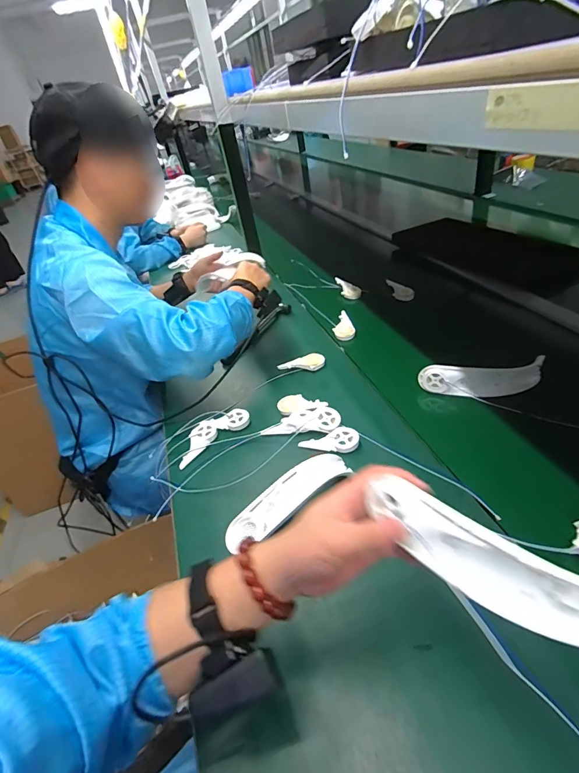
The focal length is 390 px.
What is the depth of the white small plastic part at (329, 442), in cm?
61.6
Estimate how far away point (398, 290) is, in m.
0.97
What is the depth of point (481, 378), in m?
0.65
